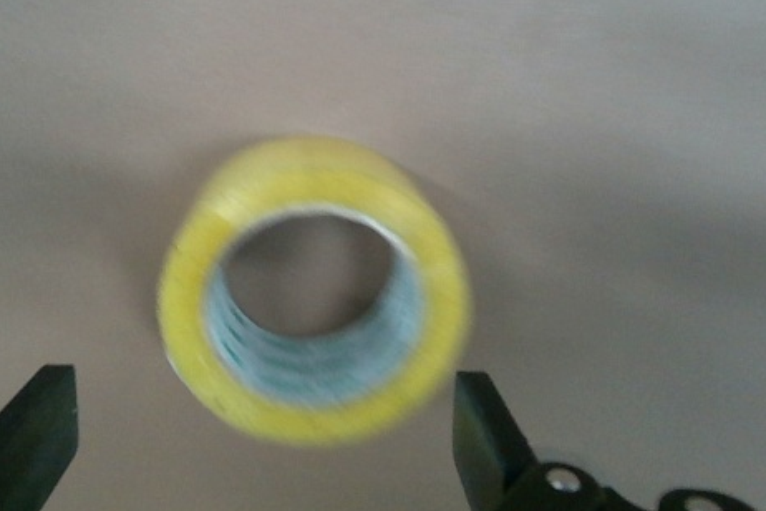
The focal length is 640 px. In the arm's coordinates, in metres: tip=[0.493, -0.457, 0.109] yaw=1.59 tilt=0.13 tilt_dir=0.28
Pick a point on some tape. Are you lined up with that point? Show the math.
Tape: at (317, 287)
Where the gripper would land: (273, 254)
Gap right in the picture ≈ 0.019 m
Gap up in the picture ≈ -0.016 m
Picture right, in the arm's axes = (cos(yaw), sin(yaw)) = (cos(1.59), sin(1.59)) = (-0.019, 1.000)
Picture up, in the arm's axes = (-sin(yaw), cos(yaw)) = (-1.000, -0.019)
Move = gap right × picture right + gap up × picture up = 0.019 × (-0.019, 1.000) + (-0.016) × (-1.000, -0.019) = (0.016, 0.019) m
Target = tip + move = (0.493, -0.457) + (0.016, 0.019) = (0.509, -0.438) m
Length of the move = √(0.016² + 0.019²) = 0.025 m
Lined up (within 0.02 m)? 0.025 ≥ 0.02, so no
